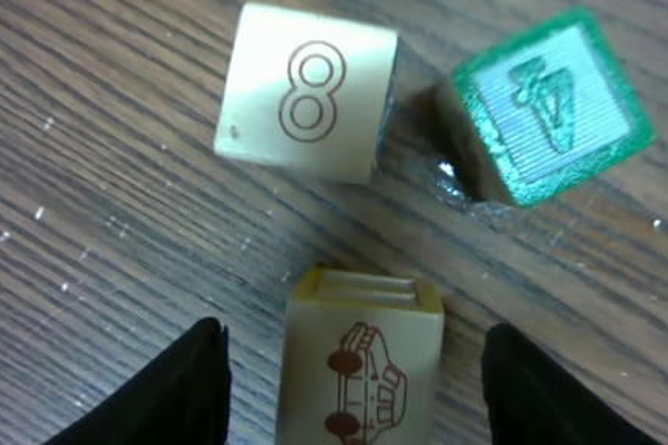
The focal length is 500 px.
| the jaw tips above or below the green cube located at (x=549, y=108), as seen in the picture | Below. |
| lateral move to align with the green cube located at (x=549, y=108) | 0.034 m right. |
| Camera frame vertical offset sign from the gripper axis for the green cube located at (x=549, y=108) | Up. |
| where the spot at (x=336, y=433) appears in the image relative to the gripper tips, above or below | Below. |
